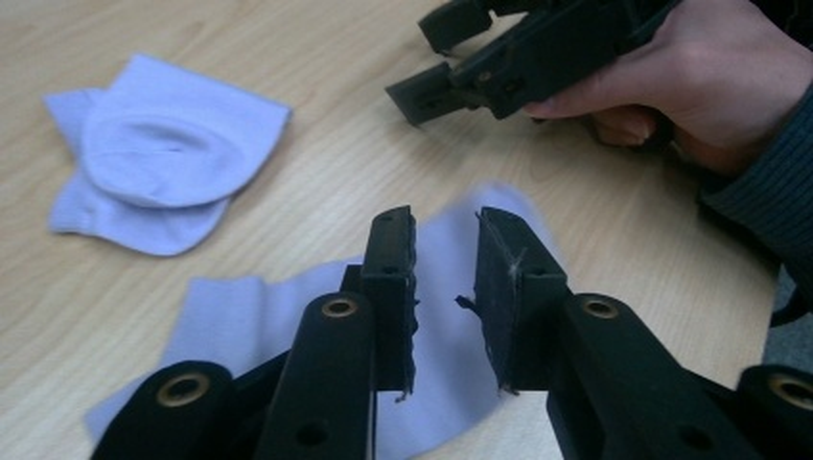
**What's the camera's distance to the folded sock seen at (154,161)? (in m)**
Roughly 0.186 metres.

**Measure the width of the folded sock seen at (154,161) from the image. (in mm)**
86 millimetres wide.

